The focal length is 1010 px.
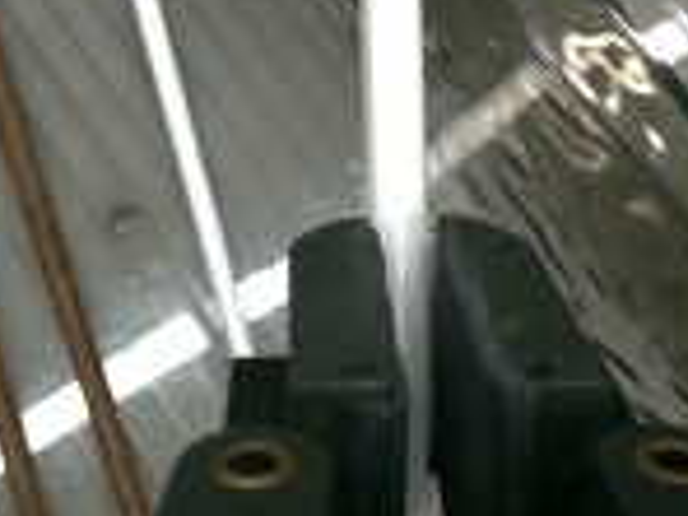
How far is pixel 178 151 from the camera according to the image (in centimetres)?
24.9

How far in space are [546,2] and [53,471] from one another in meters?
0.147

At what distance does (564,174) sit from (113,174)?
110 mm

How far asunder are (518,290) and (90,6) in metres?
0.203

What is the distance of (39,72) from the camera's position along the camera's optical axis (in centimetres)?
25.4

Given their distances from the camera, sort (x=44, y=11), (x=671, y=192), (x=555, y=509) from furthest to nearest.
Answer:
(x=44, y=11) > (x=671, y=192) > (x=555, y=509)

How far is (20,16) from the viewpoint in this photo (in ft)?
0.848

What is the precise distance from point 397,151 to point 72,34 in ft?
0.603

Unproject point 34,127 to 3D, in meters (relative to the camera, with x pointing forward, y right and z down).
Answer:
(0.250, -0.078, -0.033)

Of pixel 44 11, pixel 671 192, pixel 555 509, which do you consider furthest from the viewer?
pixel 44 11

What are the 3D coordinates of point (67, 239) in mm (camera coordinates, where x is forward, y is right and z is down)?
(243, -67, -5)

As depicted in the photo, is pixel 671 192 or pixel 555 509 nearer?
pixel 555 509

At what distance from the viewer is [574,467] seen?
0.075 meters

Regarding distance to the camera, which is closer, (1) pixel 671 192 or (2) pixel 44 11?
(1) pixel 671 192

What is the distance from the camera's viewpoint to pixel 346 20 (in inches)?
10.29

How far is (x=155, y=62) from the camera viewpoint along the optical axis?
0.834 feet

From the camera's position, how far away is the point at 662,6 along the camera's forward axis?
0.275 m

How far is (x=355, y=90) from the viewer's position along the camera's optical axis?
0.856 feet

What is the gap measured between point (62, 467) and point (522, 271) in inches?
6.43

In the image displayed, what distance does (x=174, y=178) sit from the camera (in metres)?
0.250

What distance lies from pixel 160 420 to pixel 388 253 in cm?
14.9

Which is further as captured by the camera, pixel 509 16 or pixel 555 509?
pixel 509 16

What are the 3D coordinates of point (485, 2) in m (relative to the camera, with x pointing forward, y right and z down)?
(0.198, 0.028, -0.050)
